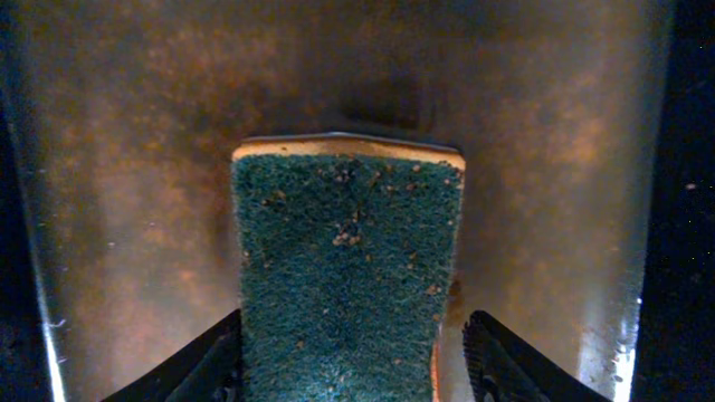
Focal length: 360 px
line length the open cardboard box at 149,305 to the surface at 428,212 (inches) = not visible
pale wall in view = no
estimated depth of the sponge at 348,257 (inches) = 3.0
